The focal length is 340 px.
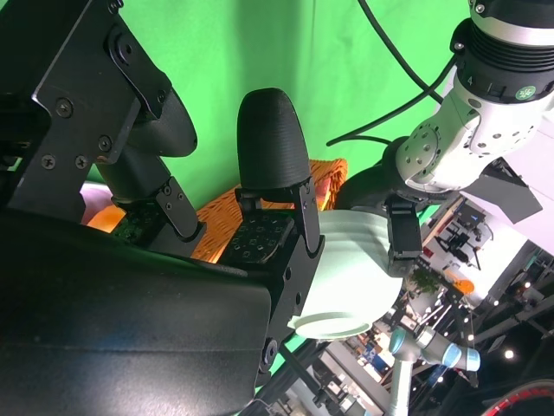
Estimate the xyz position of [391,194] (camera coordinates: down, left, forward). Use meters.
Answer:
(-0.013, -0.117, 0.357)

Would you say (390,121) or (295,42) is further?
(390,121)

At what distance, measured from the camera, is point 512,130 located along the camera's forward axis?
0.870 ft

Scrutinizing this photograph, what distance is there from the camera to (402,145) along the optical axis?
335mm

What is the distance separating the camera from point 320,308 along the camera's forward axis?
1.184ft

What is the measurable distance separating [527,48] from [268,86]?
247 millimetres

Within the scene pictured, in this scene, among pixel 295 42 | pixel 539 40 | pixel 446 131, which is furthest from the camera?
pixel 295 42

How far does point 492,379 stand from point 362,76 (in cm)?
569.4

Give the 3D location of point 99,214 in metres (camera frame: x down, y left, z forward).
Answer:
(0.006, 0.162, 0.297)

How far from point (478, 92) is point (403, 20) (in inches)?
13.51

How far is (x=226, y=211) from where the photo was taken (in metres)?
0.433

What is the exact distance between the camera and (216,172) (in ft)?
1.370

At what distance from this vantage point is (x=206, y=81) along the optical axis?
12.63 inches

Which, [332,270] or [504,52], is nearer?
[504,52]

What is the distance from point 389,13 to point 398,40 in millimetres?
82

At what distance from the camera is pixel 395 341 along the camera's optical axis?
128.2 centimetres

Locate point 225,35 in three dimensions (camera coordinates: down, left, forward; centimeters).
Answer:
(-15.7, 5.1, 30.4)

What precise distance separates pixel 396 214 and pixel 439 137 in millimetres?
93

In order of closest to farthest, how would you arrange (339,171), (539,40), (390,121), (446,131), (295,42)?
(539,40) < (446,131) < (295,42) < (339,171) < (390,121)

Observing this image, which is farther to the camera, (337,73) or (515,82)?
(337,73)

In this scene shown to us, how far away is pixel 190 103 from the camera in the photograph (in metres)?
0.324

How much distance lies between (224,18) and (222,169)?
0.176 m

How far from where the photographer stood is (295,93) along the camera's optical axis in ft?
1.412
